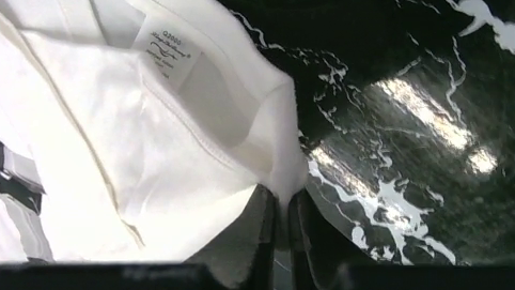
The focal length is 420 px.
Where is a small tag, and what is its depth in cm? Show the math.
Position in the image: (174, 57)
Opposite edges: (141, 29), (189, 71)
Span in the image = sqrt((189 - 141)**2 + (71 - 29)**2) = 64 px
Actual span ~ 3.0 cm
Distance from the camera = focal length * actual span / span in the image = 420 * 3.0 / 64 = 19.7 cm
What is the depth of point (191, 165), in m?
0.237
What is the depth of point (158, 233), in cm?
28.7
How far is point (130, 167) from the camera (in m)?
0.261
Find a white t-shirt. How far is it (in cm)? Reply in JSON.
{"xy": [89, 58], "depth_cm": 22.0}
